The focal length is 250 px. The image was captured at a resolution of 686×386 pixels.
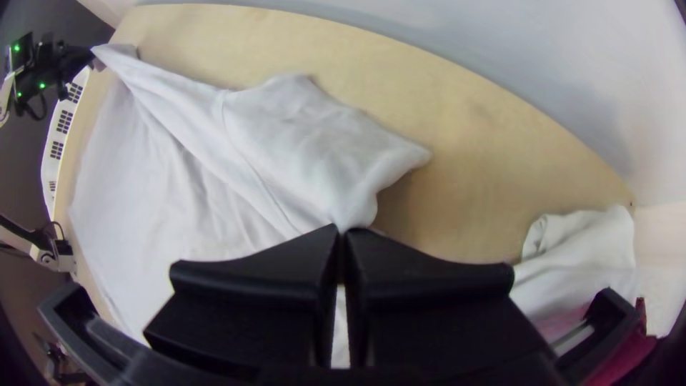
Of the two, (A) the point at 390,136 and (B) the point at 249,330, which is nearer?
(B) the point at 249,330

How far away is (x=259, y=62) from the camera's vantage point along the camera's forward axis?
0.257 m

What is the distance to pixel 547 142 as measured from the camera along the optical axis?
0.192 metres

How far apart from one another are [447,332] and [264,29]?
1.082ft

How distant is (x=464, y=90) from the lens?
0.708 feet

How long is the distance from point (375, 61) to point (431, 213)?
0.158 m

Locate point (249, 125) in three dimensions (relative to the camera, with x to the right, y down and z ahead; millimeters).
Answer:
(-85, -35, 211)

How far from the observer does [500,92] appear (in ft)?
0.688

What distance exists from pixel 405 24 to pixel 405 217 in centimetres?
23.3

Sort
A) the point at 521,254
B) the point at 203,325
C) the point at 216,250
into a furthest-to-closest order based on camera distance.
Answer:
the point at 216,250
the point at 521,254
the point at 203,325

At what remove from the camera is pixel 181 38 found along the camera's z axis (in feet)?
0.980

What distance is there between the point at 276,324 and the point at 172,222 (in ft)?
0.941

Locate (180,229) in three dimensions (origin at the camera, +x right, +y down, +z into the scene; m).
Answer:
(-0.192, 0.077, 0.236)

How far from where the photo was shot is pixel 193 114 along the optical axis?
23.2cm

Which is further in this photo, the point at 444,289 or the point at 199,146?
the point at 199,146

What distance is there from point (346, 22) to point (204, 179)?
0.906ft

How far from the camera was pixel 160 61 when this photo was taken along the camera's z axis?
0.298m

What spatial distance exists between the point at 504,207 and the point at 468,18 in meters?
0.203

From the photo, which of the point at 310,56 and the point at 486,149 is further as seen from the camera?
the point at 310,56

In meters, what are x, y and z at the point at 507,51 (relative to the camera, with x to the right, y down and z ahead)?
(0.193, -0.132, 0.220)

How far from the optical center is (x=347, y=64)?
0.783 feet

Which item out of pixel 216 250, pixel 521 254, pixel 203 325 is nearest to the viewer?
pixel 203 325

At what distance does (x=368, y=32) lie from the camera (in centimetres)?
24.3
